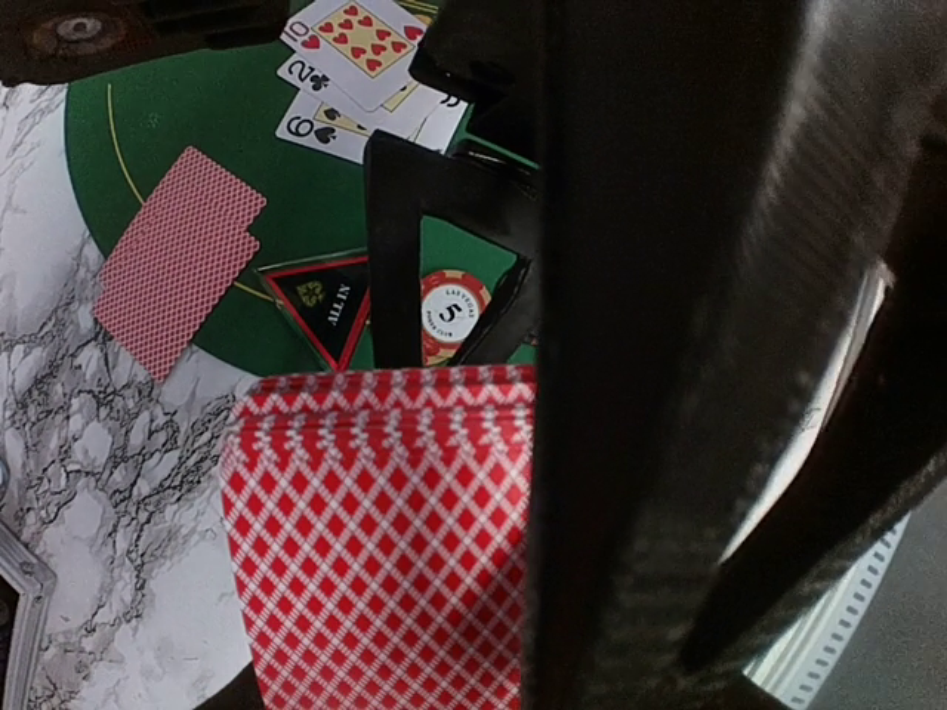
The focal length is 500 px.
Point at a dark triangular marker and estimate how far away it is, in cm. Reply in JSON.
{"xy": [323, 296], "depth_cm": 22.2}
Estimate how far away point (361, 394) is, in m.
0.06
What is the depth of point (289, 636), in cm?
5.4
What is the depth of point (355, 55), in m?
0.23
